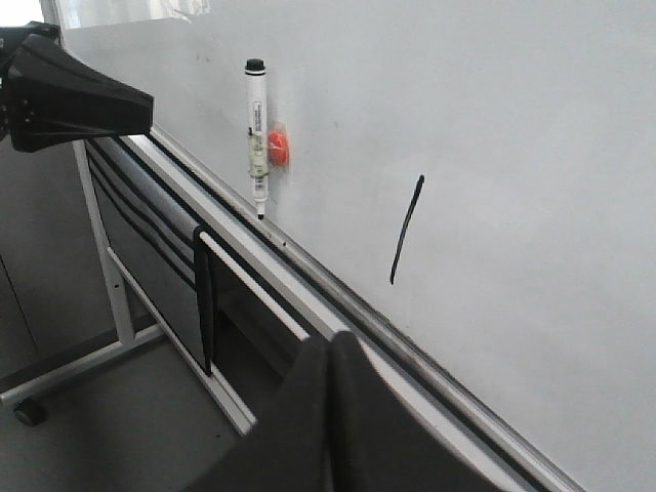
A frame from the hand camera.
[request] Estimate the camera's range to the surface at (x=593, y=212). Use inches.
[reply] 9.0 inches.
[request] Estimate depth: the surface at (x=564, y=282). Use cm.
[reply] 25.2 centimetres.
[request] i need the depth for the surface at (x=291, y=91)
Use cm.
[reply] 37.7 centimetres.
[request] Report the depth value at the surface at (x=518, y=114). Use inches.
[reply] 9.5 inches.
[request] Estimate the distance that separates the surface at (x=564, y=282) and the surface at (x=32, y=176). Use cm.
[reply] 95.3 centimetres.
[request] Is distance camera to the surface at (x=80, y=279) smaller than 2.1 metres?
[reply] Yes.
